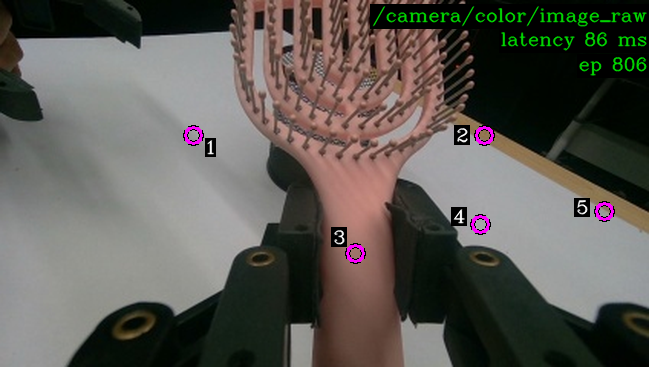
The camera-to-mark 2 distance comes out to 47.0 cm.
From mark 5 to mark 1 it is 42.5 cm.
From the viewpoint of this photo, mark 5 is 34.5 cm away.
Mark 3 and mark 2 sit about 44.9 cm from each other.
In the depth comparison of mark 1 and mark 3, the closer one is mark 3.
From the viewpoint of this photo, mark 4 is 29.2 cm away.
